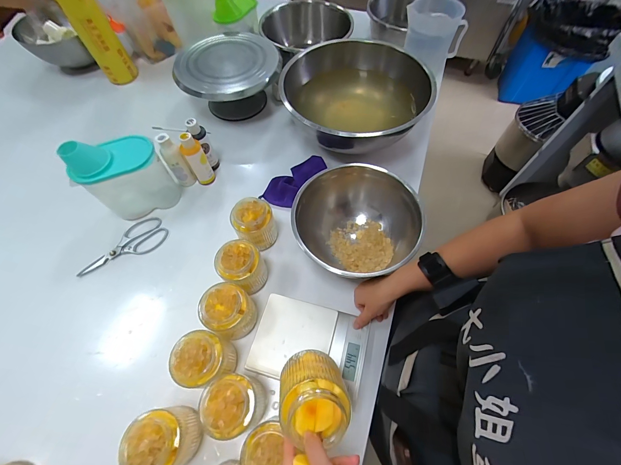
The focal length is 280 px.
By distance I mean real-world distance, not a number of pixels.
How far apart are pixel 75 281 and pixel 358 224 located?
0.652m

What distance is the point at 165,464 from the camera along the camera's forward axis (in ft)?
1.303

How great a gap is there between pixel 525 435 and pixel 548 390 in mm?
38

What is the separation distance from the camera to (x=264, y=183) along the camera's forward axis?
0.843 meters

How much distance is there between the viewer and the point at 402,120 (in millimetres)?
792

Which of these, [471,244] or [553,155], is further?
[553,155]

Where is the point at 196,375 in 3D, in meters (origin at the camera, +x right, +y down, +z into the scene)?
(-0.176, 0.222, 0.439)

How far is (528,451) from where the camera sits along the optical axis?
205 mm

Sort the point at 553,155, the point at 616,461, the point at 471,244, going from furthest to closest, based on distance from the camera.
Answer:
the point at 553,155 > the point at 471,244 > the point at 616,461

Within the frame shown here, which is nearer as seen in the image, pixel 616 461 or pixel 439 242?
pixel 616 461

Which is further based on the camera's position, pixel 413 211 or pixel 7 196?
pixel 7 196

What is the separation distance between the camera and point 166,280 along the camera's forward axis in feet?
2.308

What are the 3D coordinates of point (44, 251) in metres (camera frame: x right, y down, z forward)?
(-0.705, 0.051, 0.751)

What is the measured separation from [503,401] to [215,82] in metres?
0.873

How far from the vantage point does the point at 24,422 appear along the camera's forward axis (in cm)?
50.7

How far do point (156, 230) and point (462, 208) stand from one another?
187.8cm

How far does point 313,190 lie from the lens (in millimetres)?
605

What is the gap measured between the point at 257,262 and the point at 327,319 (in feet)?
0.573

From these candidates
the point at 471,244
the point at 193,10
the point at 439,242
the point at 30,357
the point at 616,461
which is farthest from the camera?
the point at 439,242

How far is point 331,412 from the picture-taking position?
344 millimetres

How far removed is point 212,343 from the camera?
18.46 inches

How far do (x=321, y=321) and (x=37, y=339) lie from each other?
580 millimetres

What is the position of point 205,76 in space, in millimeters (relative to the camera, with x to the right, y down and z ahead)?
(-289, -430, 782)
